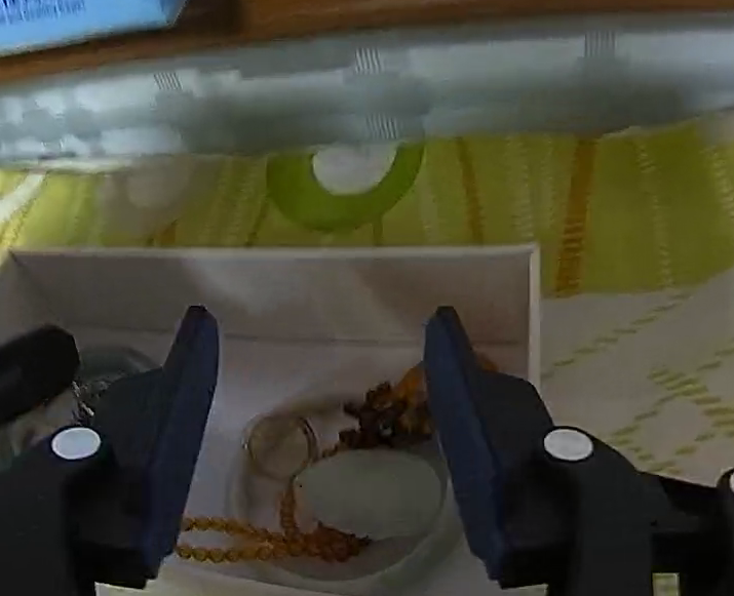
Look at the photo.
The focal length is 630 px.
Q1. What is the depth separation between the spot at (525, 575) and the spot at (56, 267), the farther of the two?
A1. about 136 mm

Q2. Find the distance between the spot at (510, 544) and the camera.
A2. about 71 mm

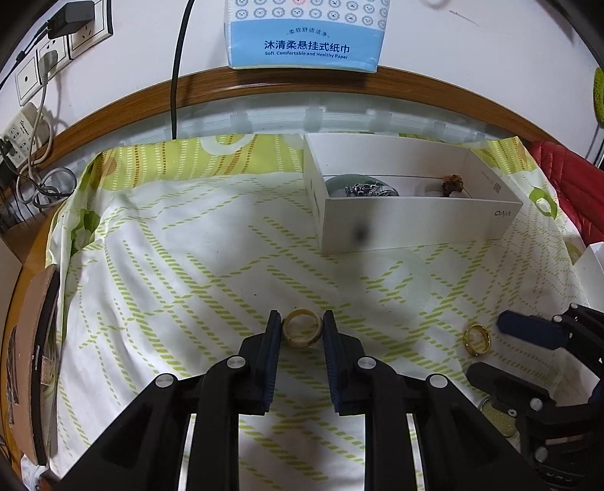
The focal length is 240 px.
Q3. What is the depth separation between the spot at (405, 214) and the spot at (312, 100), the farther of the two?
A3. about 132 mm

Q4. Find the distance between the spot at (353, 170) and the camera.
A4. about 213 mm

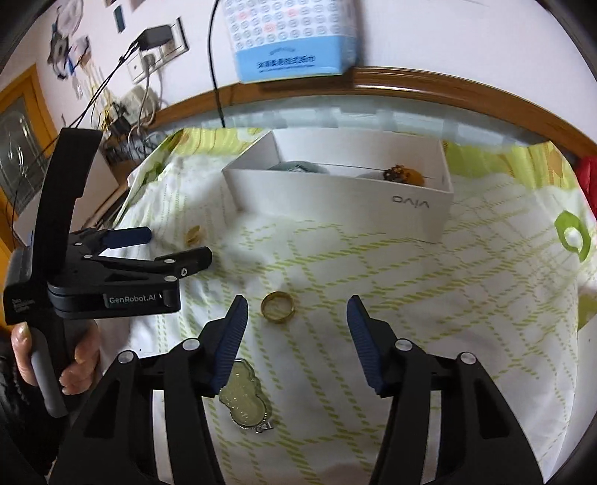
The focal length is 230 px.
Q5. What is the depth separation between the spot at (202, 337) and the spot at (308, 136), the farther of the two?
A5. about 149 mm

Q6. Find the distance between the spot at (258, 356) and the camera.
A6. about 121 mm

